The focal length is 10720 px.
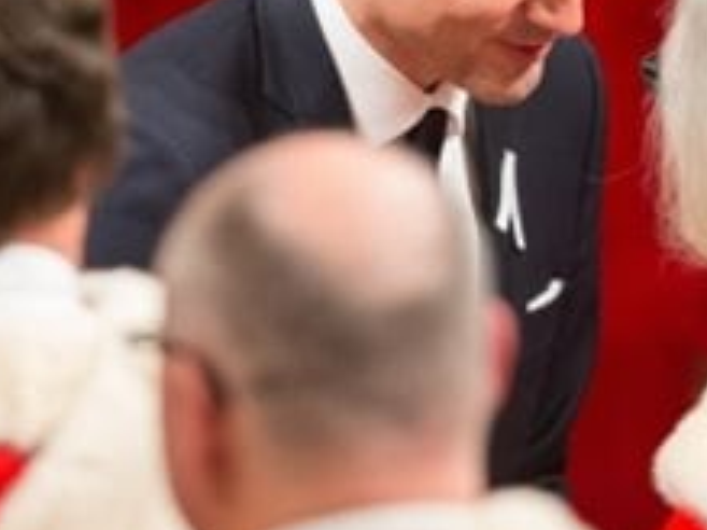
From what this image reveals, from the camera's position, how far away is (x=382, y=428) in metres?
5.06

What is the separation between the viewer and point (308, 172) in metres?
5.13

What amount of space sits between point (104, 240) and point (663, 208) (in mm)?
648

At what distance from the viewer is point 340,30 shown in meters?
8.26

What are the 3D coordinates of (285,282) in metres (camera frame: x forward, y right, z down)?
(5.09, -0.03, 0.01)

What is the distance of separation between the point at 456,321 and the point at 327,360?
75mm

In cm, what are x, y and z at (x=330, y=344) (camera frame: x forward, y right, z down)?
(506, -1, 4)

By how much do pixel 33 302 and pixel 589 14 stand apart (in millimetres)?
6065

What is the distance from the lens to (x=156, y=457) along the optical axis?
5.78 meters

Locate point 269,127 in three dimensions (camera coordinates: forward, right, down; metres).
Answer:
(8.16, -0.06, -0.10)

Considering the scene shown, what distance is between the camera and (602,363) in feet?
38.0

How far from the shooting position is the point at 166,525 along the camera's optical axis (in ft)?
18.9

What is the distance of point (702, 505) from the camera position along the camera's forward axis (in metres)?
7.22

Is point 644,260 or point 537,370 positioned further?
point 644,260

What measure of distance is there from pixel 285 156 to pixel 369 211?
7cm

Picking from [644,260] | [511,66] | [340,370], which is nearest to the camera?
[340,370]

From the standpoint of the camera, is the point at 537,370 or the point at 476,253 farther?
the point at 537,370

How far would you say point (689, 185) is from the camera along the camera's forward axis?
7823 mm

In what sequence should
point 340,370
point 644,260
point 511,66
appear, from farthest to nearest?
point 644,260 > point 511,66 > point 340,370

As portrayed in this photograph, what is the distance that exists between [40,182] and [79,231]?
114 millimetres

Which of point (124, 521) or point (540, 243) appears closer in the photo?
point (124, 521)

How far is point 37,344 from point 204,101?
2290mm

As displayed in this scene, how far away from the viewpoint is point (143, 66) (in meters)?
8.16
